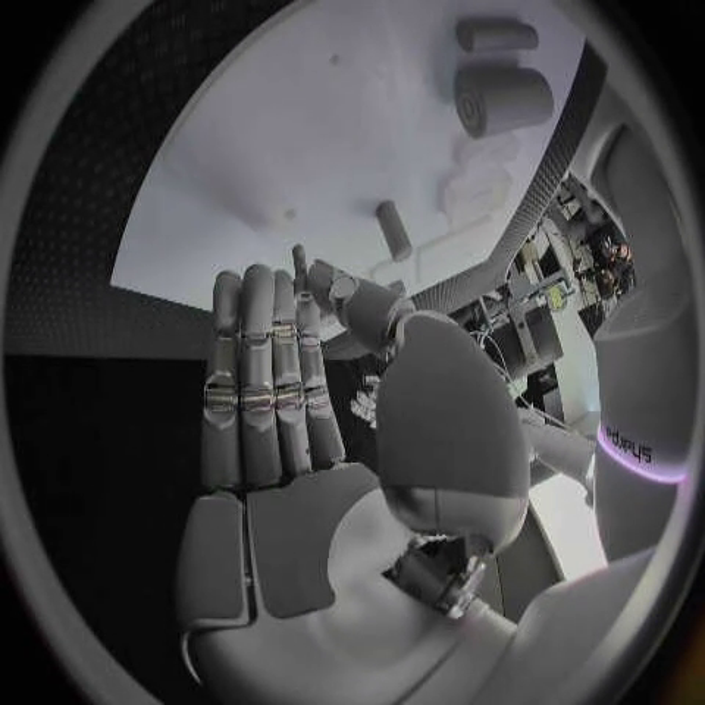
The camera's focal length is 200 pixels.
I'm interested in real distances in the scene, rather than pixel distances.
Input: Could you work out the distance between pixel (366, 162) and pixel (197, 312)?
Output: about 20.7cm
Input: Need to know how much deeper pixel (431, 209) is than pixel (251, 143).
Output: about 9.1cm
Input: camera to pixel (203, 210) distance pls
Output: about 8.9cm
